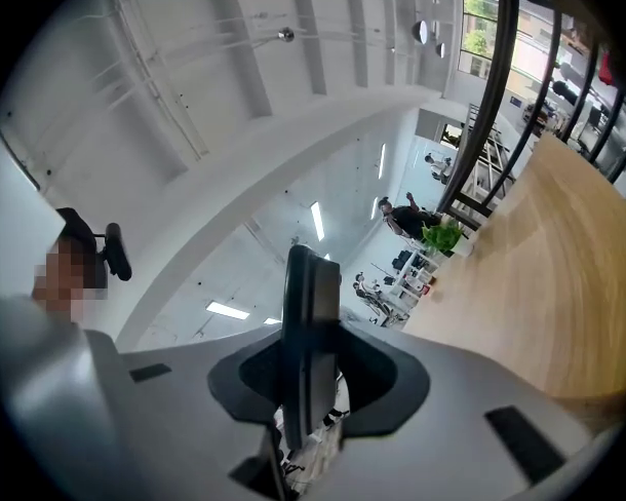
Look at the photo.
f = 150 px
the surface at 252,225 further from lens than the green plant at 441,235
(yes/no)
yes
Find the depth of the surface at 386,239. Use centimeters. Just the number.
597.9
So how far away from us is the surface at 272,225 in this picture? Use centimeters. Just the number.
326.8
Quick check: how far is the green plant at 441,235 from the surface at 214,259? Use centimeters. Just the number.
294.6
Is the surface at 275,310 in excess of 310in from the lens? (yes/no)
no
